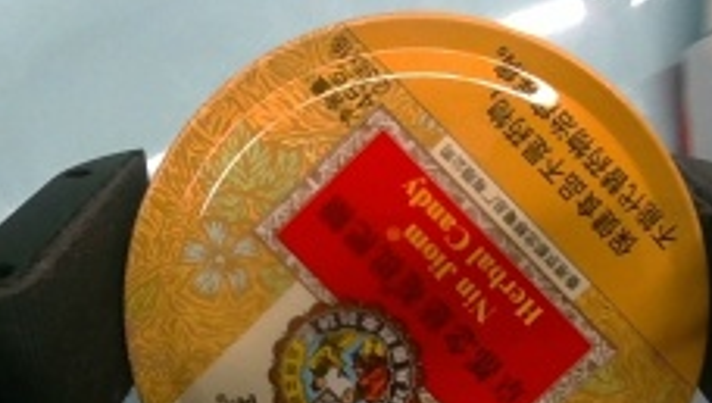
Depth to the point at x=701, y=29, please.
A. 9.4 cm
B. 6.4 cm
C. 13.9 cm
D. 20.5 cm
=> C
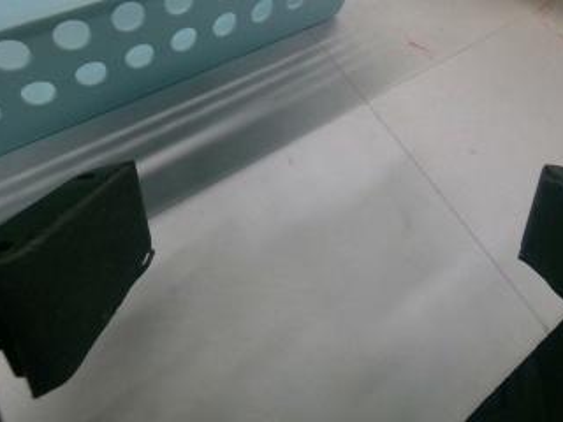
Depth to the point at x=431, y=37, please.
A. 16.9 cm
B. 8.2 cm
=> A
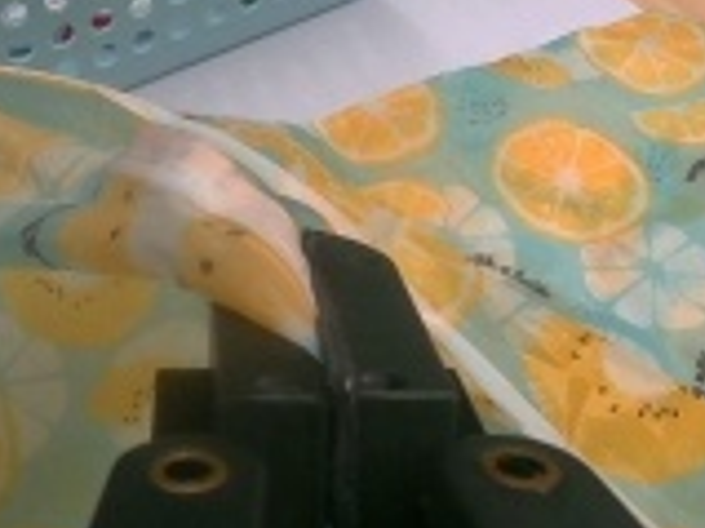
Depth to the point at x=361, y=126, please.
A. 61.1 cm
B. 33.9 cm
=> B
